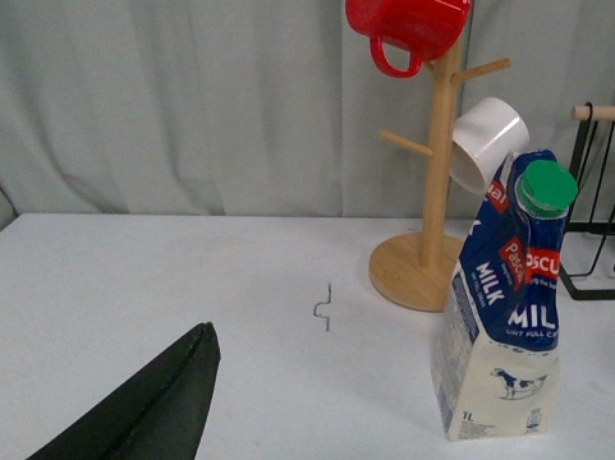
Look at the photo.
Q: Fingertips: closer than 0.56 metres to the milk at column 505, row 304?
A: Yes.
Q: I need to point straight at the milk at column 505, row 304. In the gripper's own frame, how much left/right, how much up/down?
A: Right 0.074 metres, then down 0.131 metres.
